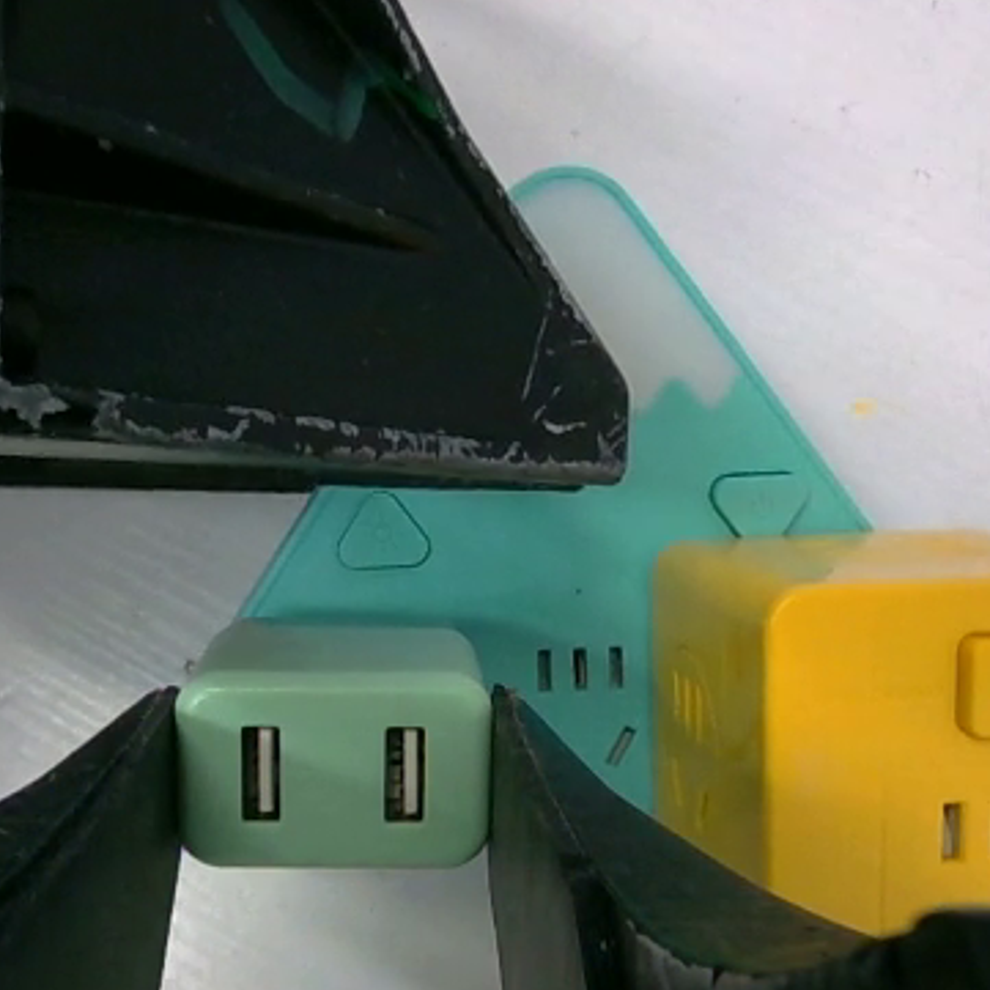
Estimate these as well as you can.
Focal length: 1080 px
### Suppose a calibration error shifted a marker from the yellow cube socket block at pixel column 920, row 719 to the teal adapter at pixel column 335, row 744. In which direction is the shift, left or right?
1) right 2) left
2) left

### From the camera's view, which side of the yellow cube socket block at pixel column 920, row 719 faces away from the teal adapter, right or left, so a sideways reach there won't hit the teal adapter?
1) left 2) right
2) right

